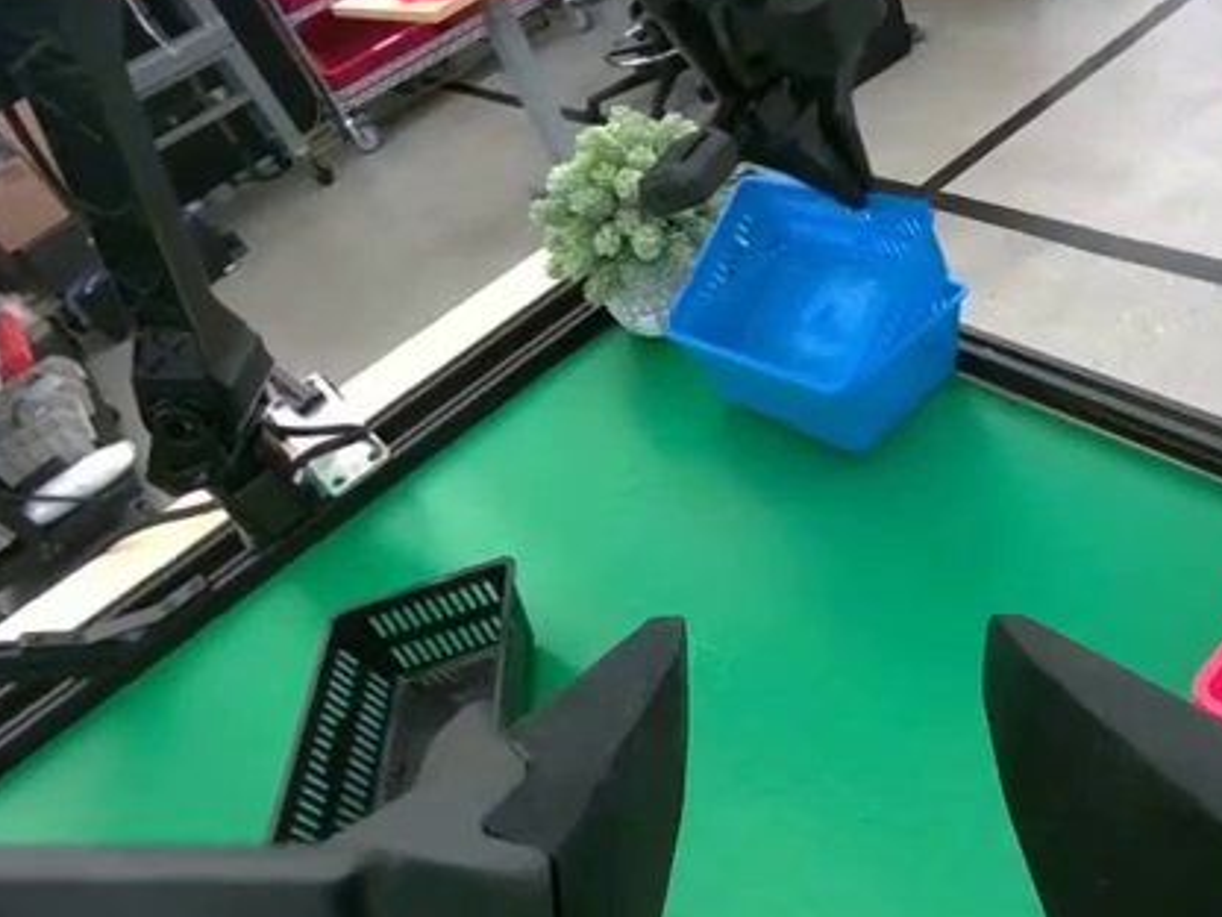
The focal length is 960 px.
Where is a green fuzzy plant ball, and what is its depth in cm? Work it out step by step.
Position in the image: (612, 245)
Endpoints: (598, 128), (651, 281)
Apparent size = √((651 − 598)² + (281 − 128)²) = 162 px
Physical size ≈ 10.6 cm
Distance = focal length × physical size ÷ apparent size = 960 × 10.6 ÷ 162 = 62.8 cm
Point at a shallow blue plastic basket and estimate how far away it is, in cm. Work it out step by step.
Position in the image: (815, 318)
Endpoints: (703, 250), (952, 353)
Apparent size = √((952 − 703)² + (353 − 250)²) = 269 px
Physical size ≈ 16.9 cm
Distance = focal length × physical size ÷ apparent size = 960 × 16.9 ÷ 269 = 60.3 cm
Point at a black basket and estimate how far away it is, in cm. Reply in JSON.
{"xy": [430, 651], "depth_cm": 52.8}
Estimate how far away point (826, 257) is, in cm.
60.6
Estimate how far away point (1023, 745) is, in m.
0.094
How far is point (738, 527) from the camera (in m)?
0.542
